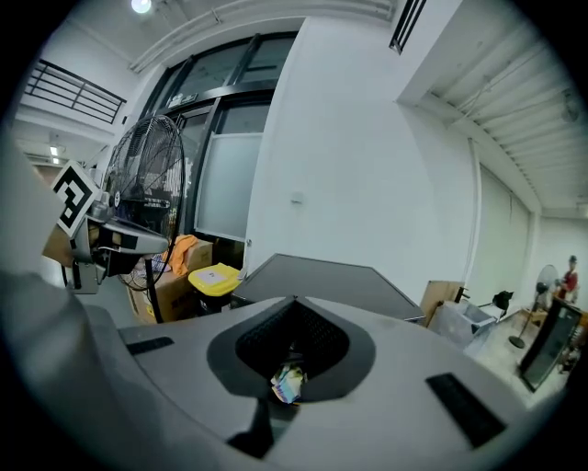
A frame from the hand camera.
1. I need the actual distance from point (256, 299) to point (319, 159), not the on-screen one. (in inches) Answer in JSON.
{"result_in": 40.5}
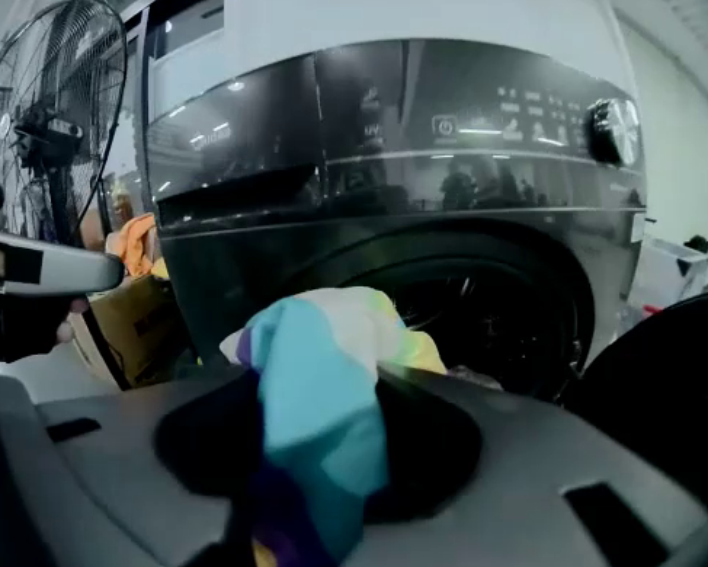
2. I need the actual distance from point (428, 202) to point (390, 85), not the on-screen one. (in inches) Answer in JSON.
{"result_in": 3.4}
